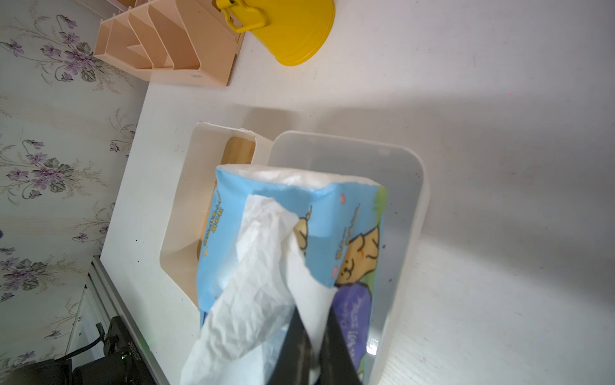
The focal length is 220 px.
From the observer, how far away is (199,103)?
1.227 ft

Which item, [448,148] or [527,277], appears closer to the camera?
[527,277]

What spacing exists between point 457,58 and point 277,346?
0.224 metres

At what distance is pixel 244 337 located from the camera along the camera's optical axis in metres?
0.082

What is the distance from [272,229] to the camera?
83 millimetres

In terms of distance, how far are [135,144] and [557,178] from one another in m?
0.671

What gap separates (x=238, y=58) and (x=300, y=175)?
315 mm

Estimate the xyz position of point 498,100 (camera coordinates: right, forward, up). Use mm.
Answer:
(137, 157, 61)

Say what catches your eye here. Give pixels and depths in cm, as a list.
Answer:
- white sheet [259, 273]: 8.1 cm

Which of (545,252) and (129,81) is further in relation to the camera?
(129,81)

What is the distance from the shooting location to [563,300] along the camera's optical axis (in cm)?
12.8

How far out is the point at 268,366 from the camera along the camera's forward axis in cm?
8.5

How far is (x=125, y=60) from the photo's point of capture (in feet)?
1.329

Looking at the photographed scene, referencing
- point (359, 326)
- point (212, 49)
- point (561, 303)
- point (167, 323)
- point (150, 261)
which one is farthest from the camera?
point (150, 261)

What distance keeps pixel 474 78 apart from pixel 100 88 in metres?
0.675

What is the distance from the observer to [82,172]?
1.589 feet

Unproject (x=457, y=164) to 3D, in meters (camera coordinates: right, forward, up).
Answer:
(0.113, 0.164, 0.019)

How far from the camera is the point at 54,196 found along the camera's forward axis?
46.0 centimetres
